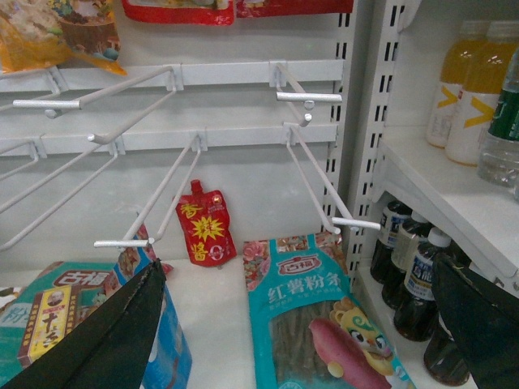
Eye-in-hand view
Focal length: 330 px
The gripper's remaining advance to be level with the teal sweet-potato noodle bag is 23.6 cm.
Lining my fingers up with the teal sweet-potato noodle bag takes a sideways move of 6.3 cm right.
